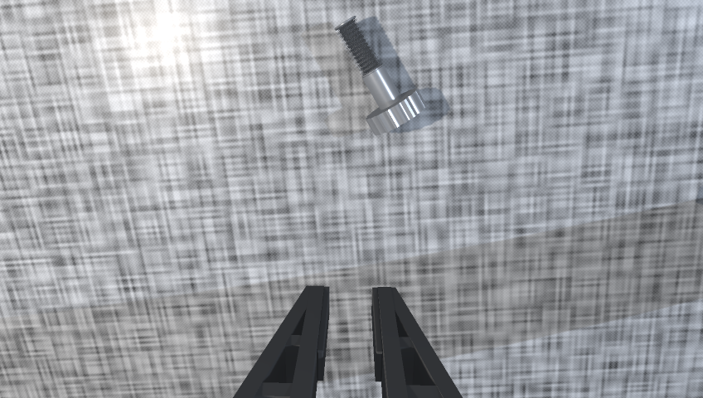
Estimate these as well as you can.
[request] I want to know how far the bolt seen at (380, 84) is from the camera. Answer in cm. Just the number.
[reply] 31.5
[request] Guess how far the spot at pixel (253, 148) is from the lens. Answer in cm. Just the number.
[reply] 35.7
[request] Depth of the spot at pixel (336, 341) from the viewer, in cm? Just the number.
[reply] 40.1
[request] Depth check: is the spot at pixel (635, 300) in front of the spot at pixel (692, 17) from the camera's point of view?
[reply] No
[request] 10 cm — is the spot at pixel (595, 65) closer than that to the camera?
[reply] No
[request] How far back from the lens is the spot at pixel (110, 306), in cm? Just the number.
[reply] 39.8
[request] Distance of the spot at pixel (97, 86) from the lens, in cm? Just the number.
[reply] 34.7
